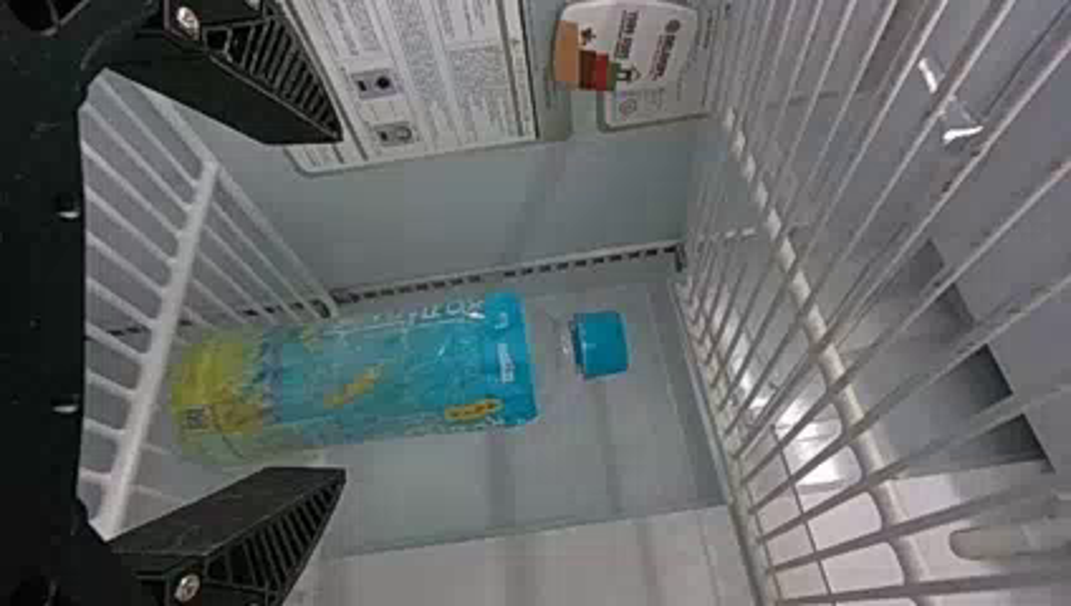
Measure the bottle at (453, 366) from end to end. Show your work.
Real size ≈ 20.1 cm
Edge pixels: (170, 406), (625, 343)
Size in pixels = √((625 - 170)² + (406 - 343)²) = 459 px
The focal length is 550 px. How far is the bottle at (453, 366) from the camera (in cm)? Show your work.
Depth = focal length × real size / size in pixels = 550 × 20.1 / 459 = 24.1 cm
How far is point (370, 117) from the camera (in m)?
0.297
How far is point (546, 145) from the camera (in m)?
0.328
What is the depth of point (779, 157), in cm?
23.5
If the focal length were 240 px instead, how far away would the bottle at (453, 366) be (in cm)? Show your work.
Depth = focal length × real size / size in pixels = 240 × 20.1 / 459 = 10.5 cm
